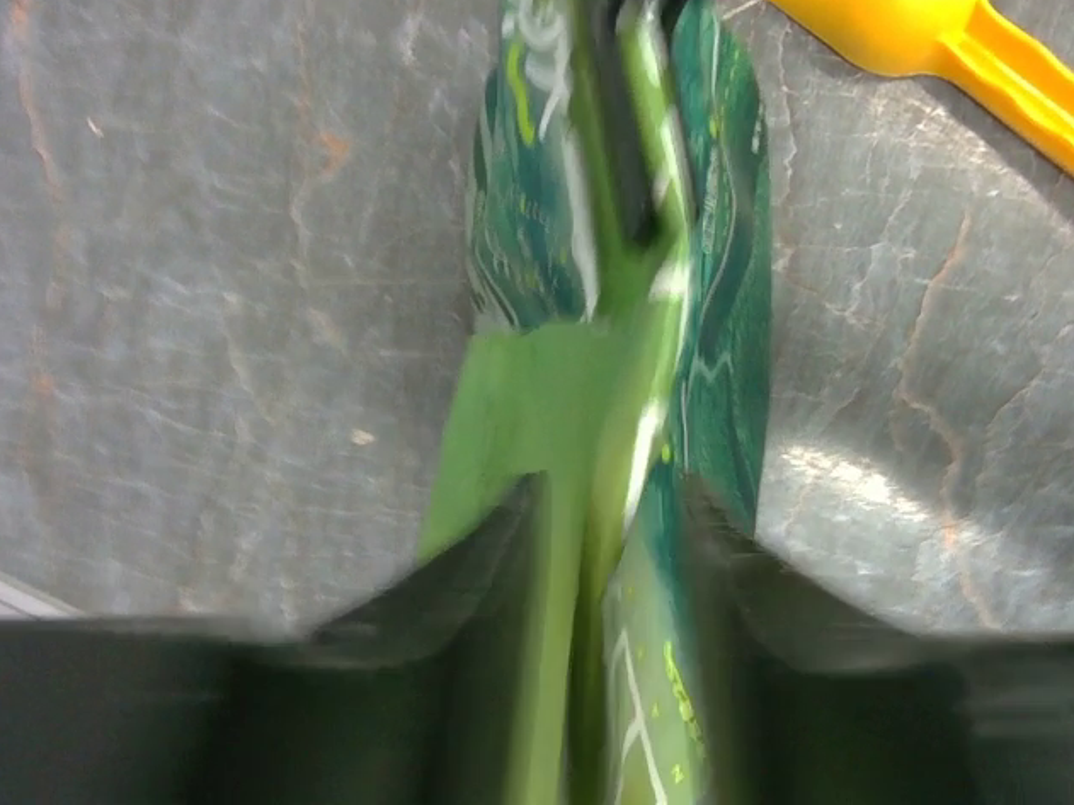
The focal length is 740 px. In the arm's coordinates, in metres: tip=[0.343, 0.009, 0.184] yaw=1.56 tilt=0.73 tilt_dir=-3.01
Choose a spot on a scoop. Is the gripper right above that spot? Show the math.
Scoop: pixel (911, 31)
Spot straight below the gripper: (663, 377)
Error right in the image ≈ 0.090 m
Error up in the image ≈ 0.132 m
Image right, in the arm's axes = (cos(yaw), sin(yaw)) = (cos(1.56), sin(1.56)) = (0.011, 1.000)
Image up, in the arm's axes = (-sin(yaw), cos(yaw)) = (-1.000, 0.011)
Move = error right × image right + error up × image up = 0.090 × (0.011, 1.000) + 0.132 × (-1.000, 0.011) = (-0.131, 0.091) m
Goal = tip + move = (0.343, 0.009) + (-0.131, 0.091) = (0.212, 0.100) m
Distance to move = √((-0.131)² + 0.091²) = 0.160 m
Lined up (within 0.02 m)? 0.160 ≥ 0.02, so no
